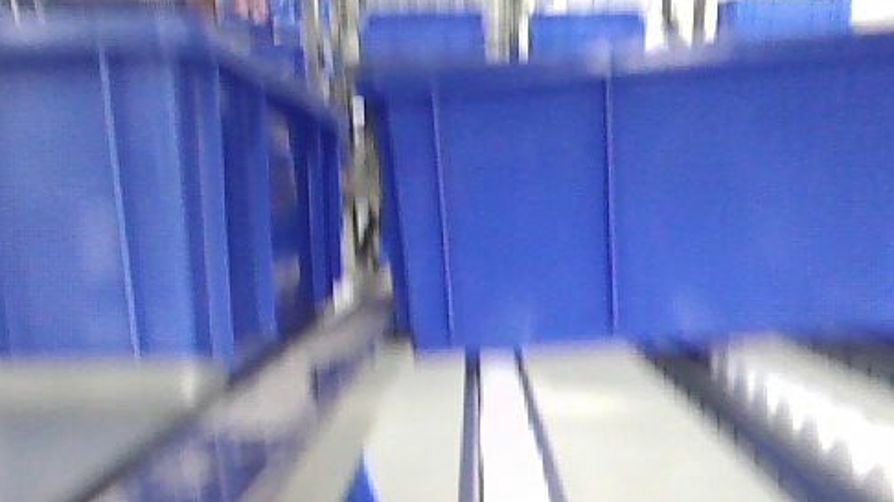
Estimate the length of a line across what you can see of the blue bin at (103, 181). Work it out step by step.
Real size ~ 14.6 cm
Edges: (103, 11), (103, 353)
Apparent size = 353 - 11 = 342 px
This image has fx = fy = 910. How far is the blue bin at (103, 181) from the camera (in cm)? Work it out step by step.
Depth = focal length * real size / apparent size = 910 * 14.6 / 342 = 38.8 cm
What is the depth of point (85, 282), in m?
0.409
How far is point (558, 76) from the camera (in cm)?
51.8
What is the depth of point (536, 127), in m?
0.531
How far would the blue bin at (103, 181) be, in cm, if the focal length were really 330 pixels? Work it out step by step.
Depth = focal length * real size / apparent size = 330 * 14.6 / 342 = 14.1 cm
